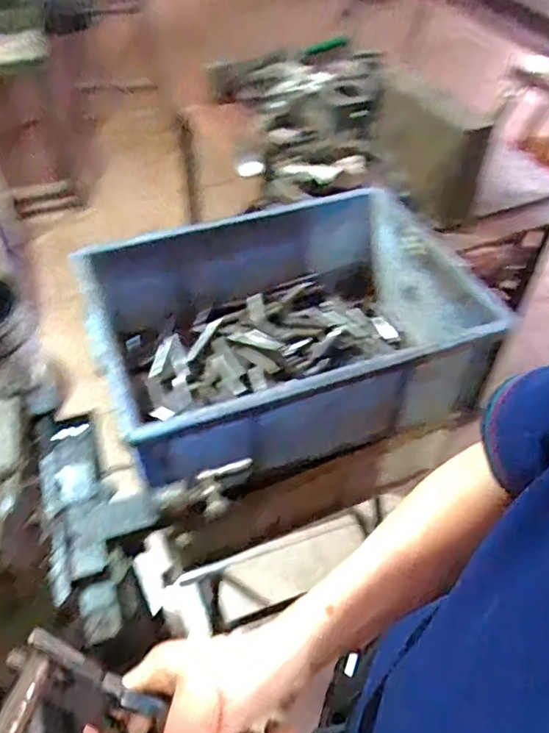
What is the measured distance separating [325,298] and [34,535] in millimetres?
604

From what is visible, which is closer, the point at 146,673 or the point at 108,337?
the point at 146,673

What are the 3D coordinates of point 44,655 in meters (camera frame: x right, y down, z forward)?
(-0.137, 0.172, 0.335)

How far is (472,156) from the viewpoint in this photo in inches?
50.91

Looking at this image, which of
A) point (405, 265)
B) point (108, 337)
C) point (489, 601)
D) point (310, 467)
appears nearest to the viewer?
point (489, 601)

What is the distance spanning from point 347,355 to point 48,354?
4.156ft

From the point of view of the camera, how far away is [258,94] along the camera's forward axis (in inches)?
62.08

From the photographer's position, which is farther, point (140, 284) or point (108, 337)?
point (140, 284)

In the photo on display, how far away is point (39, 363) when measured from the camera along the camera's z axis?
1.813 meters

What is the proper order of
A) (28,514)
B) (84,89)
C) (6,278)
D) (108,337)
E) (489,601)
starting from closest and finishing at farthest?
1. (489,601)
2. (28,514)
3. (108,337)
4. (6,278)
5. (84,89)

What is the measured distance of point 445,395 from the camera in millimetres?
788

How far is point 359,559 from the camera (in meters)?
0.391

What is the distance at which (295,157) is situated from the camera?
1.159 meters

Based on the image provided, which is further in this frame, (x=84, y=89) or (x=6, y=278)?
(x=84, y=89)

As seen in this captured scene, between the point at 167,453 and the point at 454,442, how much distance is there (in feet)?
1.739

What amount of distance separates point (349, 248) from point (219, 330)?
0.245 metres

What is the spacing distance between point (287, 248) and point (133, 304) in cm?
25.6

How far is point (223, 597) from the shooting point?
1.344 metres

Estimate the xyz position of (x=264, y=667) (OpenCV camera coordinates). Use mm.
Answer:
(-6, 182, 340)

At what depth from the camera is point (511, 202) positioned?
1.502 meters

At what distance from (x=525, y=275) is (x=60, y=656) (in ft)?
7.252

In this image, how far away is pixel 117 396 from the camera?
0.624 metres

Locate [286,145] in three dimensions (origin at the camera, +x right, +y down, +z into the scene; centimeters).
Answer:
(2.7, -46.1, 123.5)
